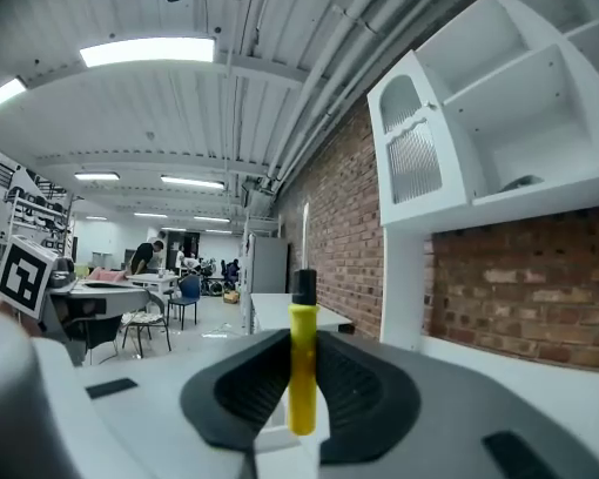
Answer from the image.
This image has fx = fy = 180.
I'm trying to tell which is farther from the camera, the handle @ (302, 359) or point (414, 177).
Point (414, 177).
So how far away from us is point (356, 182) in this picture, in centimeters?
127.9 centimeters.
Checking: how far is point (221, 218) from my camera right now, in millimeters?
4561 millimeters.
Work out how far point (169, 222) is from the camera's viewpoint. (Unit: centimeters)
465.4 centimeters.
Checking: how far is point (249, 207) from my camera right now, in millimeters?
4339 millimeters.
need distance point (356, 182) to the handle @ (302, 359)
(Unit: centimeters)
135.7 centimeters.
